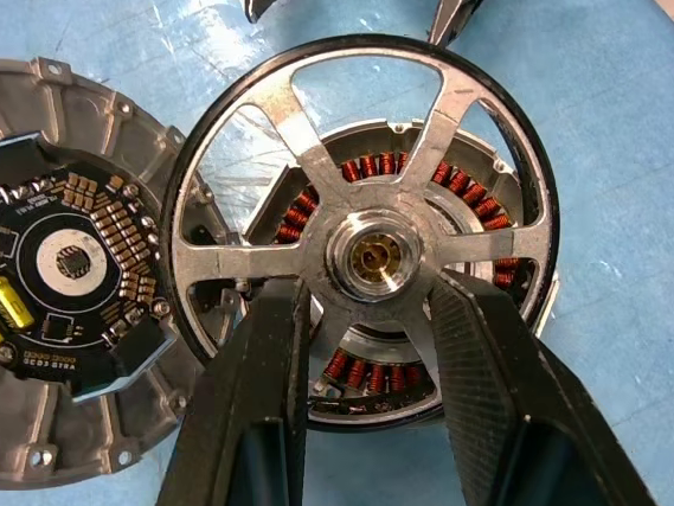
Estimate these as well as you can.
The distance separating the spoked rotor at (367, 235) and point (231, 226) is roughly 0.104 m.
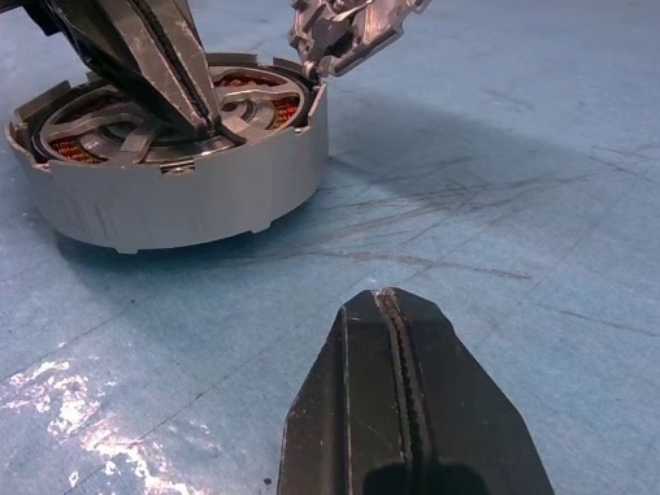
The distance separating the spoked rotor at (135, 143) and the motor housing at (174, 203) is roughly 0.026 m.
